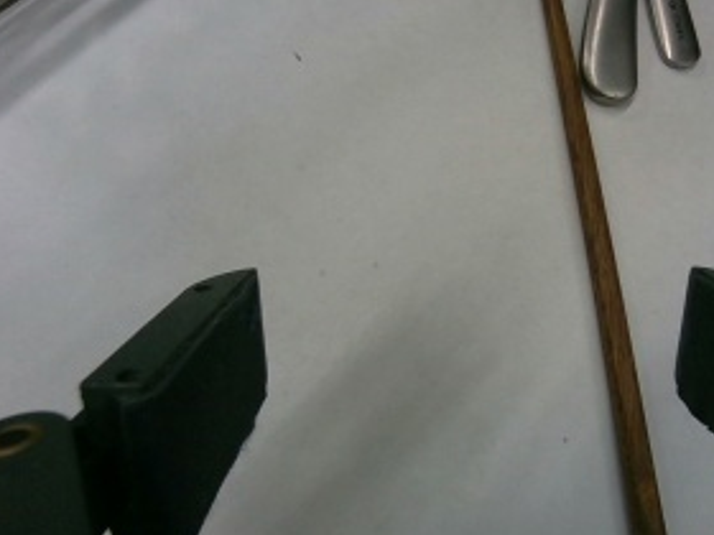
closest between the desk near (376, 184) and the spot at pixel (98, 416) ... The spot at pixel (98, 416)
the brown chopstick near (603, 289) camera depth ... 0.145 metres
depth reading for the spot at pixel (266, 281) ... 0.153 metres
